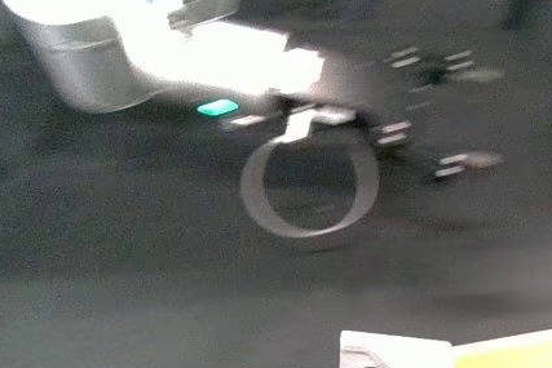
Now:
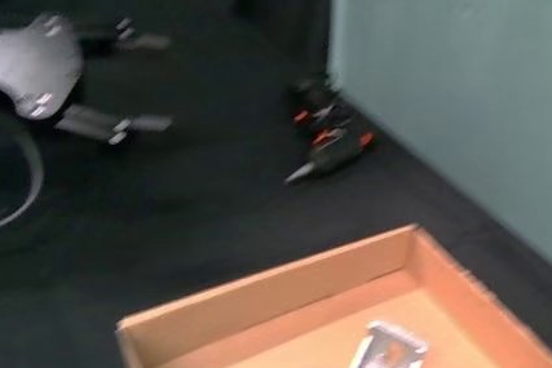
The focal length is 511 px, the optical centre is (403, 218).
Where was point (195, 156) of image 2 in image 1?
[478, 178]
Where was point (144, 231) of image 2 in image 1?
[436, 249]
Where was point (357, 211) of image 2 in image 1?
out of view
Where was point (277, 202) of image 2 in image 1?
out of view
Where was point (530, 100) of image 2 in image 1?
out of view
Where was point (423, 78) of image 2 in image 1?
out of view
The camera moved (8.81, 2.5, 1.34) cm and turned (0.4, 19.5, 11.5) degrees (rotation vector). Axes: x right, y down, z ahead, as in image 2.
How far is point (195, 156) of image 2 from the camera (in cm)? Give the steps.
Match in image 1: (478, 178)
Lens distortion: small
Without the rotation = (478, 178) rotated by (-0.4, -19.5, -11.5) degrees = (294, 185)
Parallax in x = 294 - 195 = 99 px
Pixels from centre = 294 - 403 = -109 px
Depth = (focal length · move right - pixels from centre · move ahead) / parallax = (511 · 8.81 - (-109) · 1.34) / 99 = (4501.91 - (-146.06)) / 99 = 4647.97 / 99 = 46.9 cm
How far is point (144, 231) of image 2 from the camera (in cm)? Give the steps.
Match in image 1: (436, 249)
Lens distortion: small
Without the rotation = (436, 249) rotated by (-0.4, -19.5, -11.5) degrees = (266, 264)
Parallax in x = 266 - 144 = 122 px
Pixels from centre = 266 - 403 = -137 px
Depth = (focal length · move right - pixels from centre · move ahead) / parallax = (511 · 8.81 - (-137) · 1.34) / 122 = (4501.91 - (-183.58)) / 122 = 4685.49 / 122 = 38.4 cm
